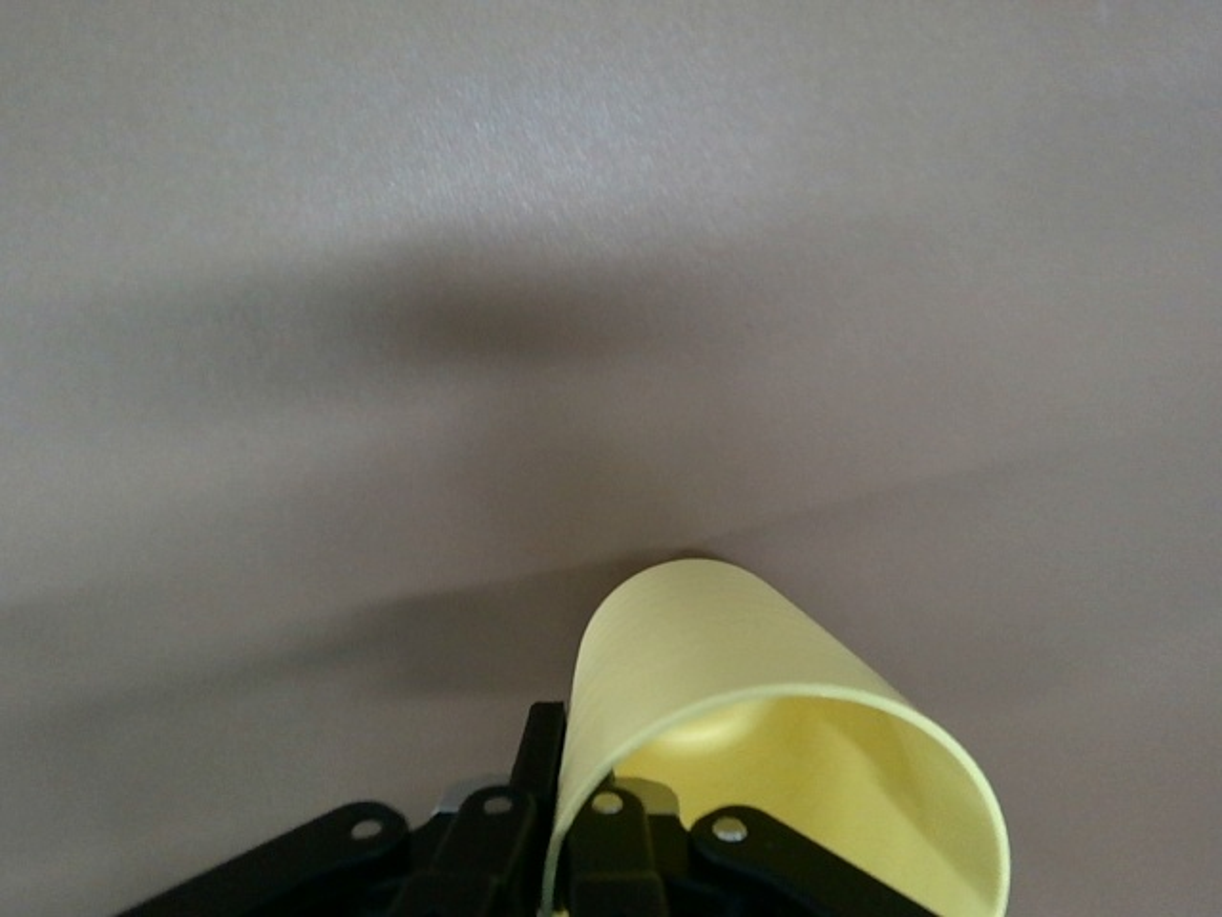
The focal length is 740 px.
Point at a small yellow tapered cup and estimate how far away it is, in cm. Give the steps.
Location: (711, 692)
Edge pixels: (567, 735), (953, 739)
Span in the image = sqrt((953 - 567)^2 + (739 - 735)^2) = 386 px
Actual span ≈ 7.0 cm
Depth = focal length * actual span / span in the image = 740 * 7.0 / 386 = 13.4 cm
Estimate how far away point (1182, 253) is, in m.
0.193
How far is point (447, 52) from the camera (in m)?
0.160
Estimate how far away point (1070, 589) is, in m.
0.223
